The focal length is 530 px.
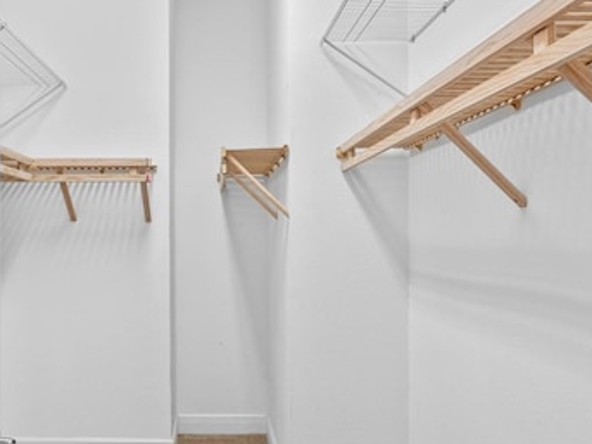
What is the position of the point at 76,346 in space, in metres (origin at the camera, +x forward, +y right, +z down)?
(2.59, -1.13, 0.65)

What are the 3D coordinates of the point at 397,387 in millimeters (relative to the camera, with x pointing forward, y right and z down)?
(2139, 377, 640)

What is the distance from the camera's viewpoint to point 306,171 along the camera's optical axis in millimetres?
2136

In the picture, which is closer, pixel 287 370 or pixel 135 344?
pixel 287 370

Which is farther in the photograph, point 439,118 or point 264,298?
point 264,298

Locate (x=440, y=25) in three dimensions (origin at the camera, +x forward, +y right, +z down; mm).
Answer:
(1916, 467, -657)

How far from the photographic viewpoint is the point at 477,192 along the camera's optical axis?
1610 millimetres

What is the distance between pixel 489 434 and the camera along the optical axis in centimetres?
155

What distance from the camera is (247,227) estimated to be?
3.07 m

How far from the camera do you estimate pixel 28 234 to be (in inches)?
101

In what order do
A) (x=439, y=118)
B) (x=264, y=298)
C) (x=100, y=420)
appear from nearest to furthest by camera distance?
(x=439, y=118)
(x=100, y=420)
(x=264, y=298)

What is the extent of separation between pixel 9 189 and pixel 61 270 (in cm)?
50

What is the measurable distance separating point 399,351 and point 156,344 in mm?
1222

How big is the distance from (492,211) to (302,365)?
96 centimetres

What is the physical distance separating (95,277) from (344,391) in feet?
4.47

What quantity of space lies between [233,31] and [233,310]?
63.6 inches

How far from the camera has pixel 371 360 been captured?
2.13 m

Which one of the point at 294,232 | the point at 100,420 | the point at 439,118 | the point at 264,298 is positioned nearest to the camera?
the point at 439,118

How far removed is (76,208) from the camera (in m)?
2.60

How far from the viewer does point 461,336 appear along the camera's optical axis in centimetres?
172

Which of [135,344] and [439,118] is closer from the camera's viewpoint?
[439,118]

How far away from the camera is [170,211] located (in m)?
2.69

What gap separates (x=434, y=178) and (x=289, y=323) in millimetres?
760
